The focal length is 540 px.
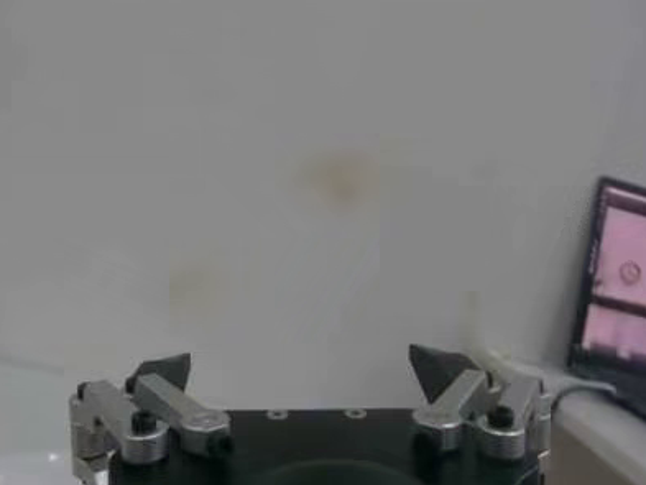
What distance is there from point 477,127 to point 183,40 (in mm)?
382

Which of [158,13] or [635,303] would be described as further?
[635,303]

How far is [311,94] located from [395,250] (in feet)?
0.73

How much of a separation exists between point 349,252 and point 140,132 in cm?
29.6

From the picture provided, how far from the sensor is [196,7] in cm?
63.2

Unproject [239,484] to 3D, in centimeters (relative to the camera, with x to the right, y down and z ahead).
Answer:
(-2.1, 6.0, 13.3)

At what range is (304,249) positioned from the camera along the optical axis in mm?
683

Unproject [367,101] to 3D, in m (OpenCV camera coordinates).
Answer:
(0.054, -0.175, 0.676)

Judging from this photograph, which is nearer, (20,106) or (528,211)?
(20,106)

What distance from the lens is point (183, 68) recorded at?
63.6cm

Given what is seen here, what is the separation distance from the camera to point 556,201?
734mm

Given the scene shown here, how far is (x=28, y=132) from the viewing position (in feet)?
2.04

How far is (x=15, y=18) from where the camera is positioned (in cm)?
61.6

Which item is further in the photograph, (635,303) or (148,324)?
(635,303)

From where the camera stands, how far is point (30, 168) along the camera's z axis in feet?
2.04

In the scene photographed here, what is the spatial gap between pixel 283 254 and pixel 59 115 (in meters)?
0.32

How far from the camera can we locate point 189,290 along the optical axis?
0.67 metres

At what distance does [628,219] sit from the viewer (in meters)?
0.74

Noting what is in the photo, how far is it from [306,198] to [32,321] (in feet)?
1.22

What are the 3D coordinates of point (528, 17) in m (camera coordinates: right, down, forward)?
(0.258, -0.285, 0.700)

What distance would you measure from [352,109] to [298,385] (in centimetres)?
35.7
